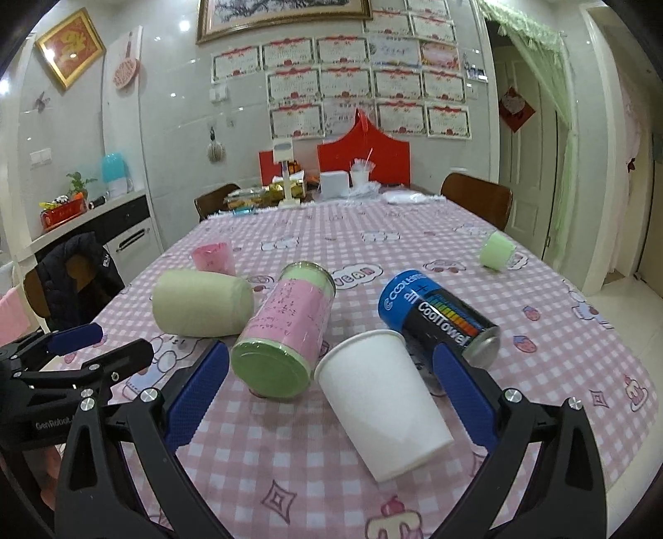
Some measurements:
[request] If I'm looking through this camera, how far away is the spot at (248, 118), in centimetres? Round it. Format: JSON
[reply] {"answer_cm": 111}
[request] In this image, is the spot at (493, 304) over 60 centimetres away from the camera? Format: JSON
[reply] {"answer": false}
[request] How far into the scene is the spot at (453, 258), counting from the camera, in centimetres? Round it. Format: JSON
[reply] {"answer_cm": 41}
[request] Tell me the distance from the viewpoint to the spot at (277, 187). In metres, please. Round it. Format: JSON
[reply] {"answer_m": 0.91}
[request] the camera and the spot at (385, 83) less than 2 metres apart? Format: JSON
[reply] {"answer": true}
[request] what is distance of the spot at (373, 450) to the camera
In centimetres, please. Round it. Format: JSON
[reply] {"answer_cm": 12}
